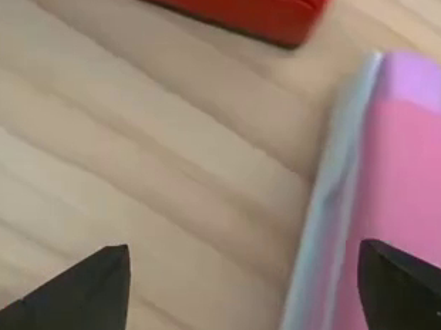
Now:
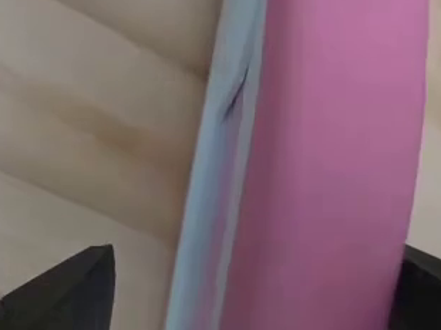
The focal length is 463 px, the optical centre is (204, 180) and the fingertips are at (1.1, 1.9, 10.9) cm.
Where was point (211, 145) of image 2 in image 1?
[318, 219]
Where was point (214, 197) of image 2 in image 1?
[317, 254]
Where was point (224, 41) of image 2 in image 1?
[326, 161]
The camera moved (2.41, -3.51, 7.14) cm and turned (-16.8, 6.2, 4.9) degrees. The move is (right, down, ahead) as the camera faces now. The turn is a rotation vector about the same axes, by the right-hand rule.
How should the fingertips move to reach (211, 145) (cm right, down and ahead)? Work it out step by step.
Match in image 1: (318, 219)
Lens distortion: small
Without the rotation = (318, 219) rotated by (16.8, -6.2, -4.9) degrees = (265, 74)
Parallax in y = 74 - 145 = -71 px
Pixels from centre = 74 - 180 = -106 px
Depth = (focal length × move down - pixels from centre × move ahead) / parallax = (463 × (-3.51) - (-106) × 7.14) / (-71) = (-1625.13 - (-756.84)) / (-71) = -868.29 / (-71) = 12.2 cm
Right of the camera = (x - centre x) × depth / focal length = (211 - 204) × 12.2 / 463 = 0.2 cm
Down from the camera = (y - centre y) × depth / focal length = (145 - 180) × 12.2 / 463 = -0.9 cm
From the fingertips = (right, down, depth) - fingertips = (0.2, -0.9, 12.2) - (1.1, 1.9, 10.9) = (-0.9, -2.8, 1.3) cm
Between the fingers? no
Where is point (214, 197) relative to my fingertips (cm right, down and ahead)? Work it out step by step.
Match in image 1: (317, 254)
Lens distortion: small
Without the rotation = (317, 254) rotated by (16.8, -6.2, -4.9) degrees = (265, 110)
Parallax in y = 110 - 197 = -87 px
Pixels from centre = 110 - 180 = -70 px
Depth = (focal length × move down - pixels from centre × move ahead) / parallax = (463 × (-3.51) - (-70) × 7.14) / (-87) = (-1625.13 - (-499.8)) / (-87) = -1125.33 / (-87) = 12.9 cm
Right of the camera = (x - centre x) × depth / focal length = (214 - 204) × 12.9 / 463 = 0.3 cm
Down from the camera = (y - centre y) × depth / focal length = (197 - 180) × 12.9 / 463 = 0.5 cm
From the fingertips = (right, down, depth) - fingertips = (0.3, 0.5, 12.9) - (1.1, 1.9, 10.9) = (-0.8, -1.4, 2.0) cm
Between the fingers? no
